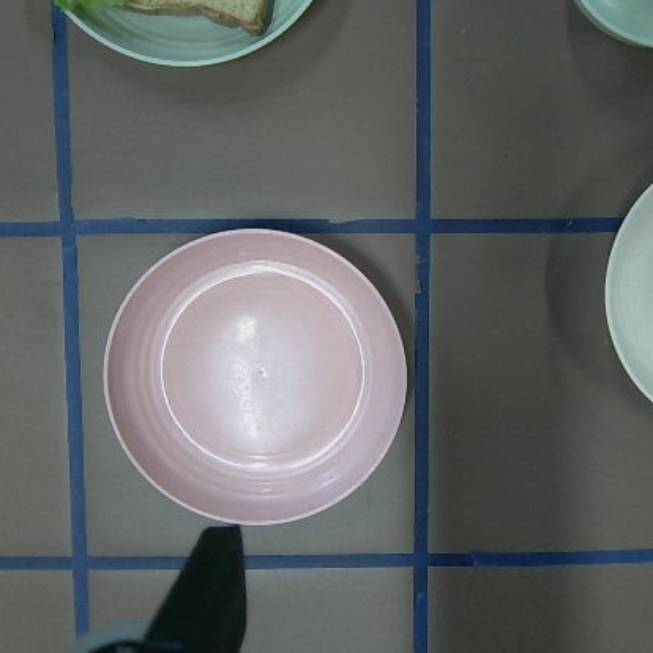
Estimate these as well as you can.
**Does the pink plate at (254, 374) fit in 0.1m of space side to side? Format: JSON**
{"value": false}

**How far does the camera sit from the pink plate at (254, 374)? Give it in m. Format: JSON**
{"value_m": 0.509}

